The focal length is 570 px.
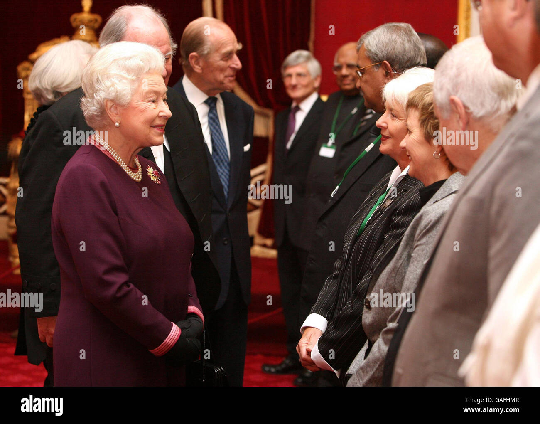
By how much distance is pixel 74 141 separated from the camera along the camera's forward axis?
2133 millimetres

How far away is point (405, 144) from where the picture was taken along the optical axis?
1.76 m

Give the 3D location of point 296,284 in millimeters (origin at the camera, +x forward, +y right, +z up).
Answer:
(4219, 197, -537)

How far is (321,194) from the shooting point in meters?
3.91

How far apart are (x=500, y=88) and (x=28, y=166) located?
1.69 metres

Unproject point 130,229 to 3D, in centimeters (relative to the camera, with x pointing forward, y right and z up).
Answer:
(172, -42, -5)

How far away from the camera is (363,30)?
233 inches

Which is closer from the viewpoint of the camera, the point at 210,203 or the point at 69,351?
the point at 69,351

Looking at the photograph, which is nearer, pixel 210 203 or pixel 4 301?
pixel 210 203

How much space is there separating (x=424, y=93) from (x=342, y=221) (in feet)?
3.11

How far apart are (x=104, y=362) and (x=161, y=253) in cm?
37

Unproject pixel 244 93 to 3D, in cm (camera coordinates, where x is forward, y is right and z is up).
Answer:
(619, -28, 128)

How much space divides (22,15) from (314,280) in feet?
16.4

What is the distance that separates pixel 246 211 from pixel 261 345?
5.77 ft

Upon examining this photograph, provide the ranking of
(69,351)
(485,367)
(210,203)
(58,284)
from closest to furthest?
1. (485,367)
2. (69,351)
3. (58,284)
4. (210,203)

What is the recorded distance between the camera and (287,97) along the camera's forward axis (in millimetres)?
6117

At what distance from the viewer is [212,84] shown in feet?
9.78

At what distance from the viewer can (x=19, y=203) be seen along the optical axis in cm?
219

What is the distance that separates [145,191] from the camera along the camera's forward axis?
1866 millimetres

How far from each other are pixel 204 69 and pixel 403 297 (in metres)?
1.90

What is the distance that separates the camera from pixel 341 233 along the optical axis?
2715mm

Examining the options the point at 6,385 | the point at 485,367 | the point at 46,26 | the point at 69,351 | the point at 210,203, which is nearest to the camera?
the point at 485,367
